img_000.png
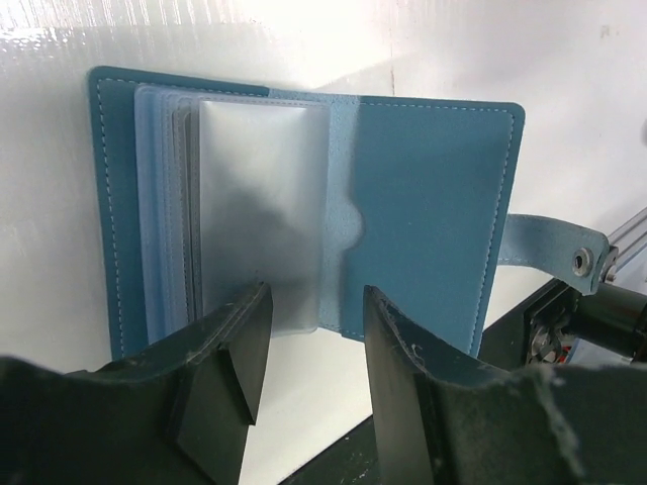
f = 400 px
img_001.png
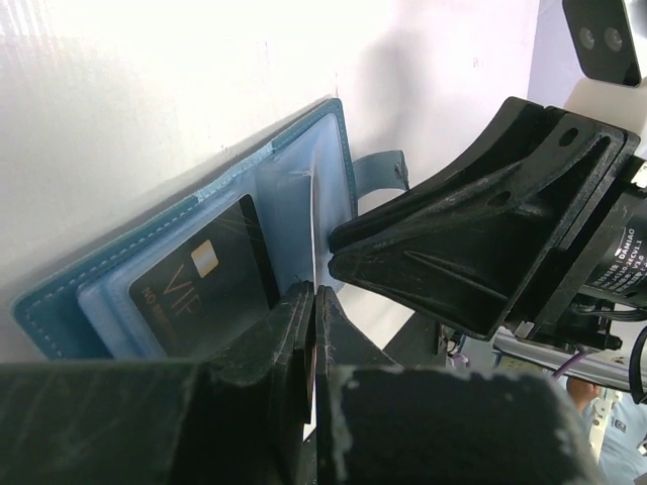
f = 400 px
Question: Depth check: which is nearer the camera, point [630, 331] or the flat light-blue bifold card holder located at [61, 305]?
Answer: The flat light-blue bifold card holder located at [61, 305].

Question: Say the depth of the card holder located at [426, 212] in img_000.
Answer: Around 152 mm.

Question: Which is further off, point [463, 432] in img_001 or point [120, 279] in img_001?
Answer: Point [120, 279] in img_001.

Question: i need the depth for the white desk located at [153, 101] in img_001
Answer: Around 122 mm.

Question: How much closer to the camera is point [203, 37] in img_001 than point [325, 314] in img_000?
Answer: 47 mm.

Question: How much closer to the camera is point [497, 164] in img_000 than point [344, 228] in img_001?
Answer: 64 mm.

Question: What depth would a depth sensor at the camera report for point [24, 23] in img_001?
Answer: Around 93 mm.

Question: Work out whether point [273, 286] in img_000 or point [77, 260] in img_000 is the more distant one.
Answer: Point [273, 286] in img_000.

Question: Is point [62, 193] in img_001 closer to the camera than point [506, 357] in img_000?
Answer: Yes.

